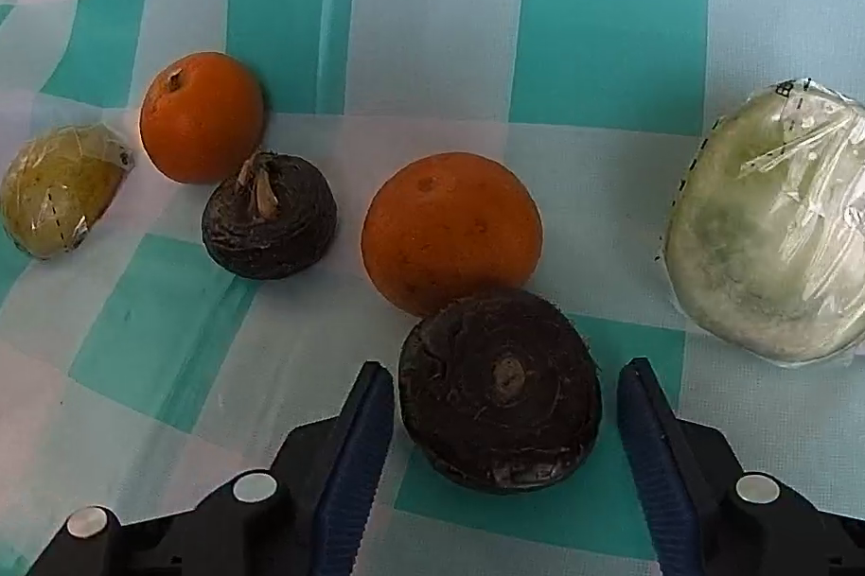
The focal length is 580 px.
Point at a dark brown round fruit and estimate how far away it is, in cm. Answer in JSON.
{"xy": [497, 374], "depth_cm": 10.9}
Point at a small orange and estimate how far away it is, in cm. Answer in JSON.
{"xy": [203, 109], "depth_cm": 16.3}
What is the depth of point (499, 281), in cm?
12.7
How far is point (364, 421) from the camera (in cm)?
9.9
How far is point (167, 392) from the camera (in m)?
0.14
